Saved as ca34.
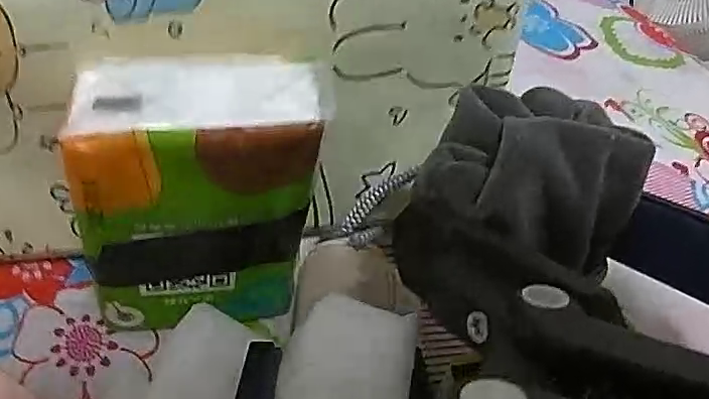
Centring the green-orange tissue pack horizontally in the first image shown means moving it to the right.
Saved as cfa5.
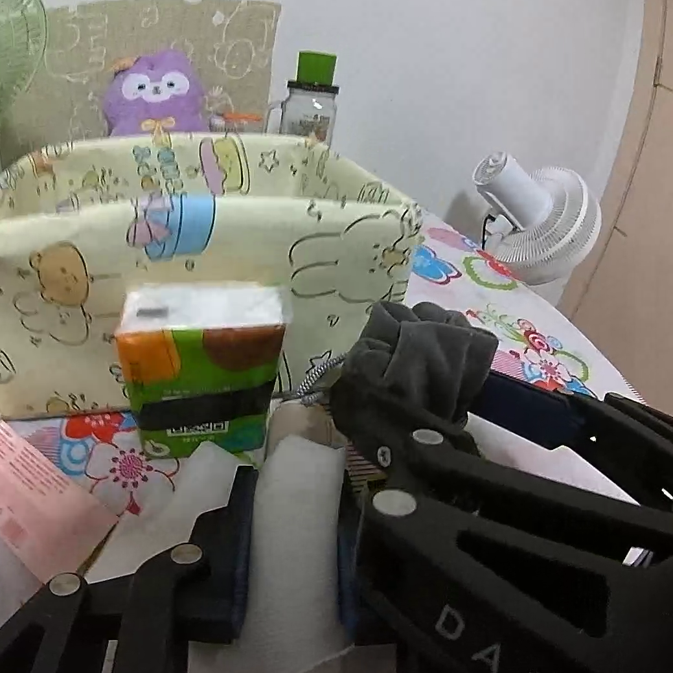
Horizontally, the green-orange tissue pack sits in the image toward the left.
